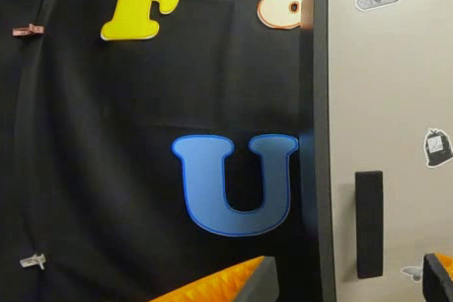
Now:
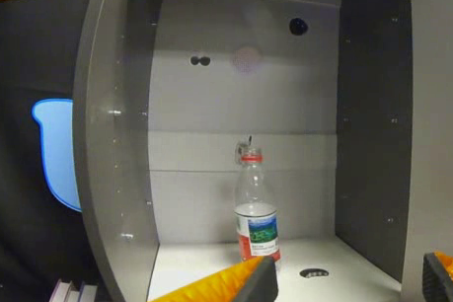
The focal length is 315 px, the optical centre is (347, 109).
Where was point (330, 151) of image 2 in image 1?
hidden
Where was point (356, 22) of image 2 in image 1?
out of view
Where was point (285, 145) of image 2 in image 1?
hidden
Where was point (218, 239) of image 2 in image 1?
hidden
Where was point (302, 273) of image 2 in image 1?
hidden
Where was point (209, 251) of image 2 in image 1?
hidden
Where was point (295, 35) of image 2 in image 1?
hidden
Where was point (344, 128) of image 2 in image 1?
out of view
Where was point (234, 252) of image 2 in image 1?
hidden
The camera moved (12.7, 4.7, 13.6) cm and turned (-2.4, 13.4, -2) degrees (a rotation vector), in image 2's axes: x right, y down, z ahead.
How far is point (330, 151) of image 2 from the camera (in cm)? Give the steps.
In image 1: hidden, so can't triangulate
Depth ≈ 63.2 cm
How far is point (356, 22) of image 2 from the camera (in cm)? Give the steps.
In image 1: out of view, so can't triangulate
Depth ≈ 56.9 cm
